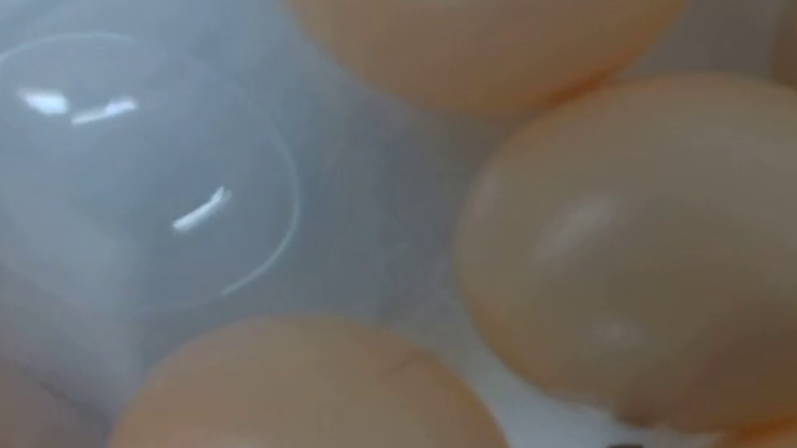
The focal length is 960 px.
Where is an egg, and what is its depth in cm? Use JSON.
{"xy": [687, 253], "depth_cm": 11.5}
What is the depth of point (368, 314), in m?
0.15
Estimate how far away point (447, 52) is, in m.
0.12
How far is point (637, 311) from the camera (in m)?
0.12
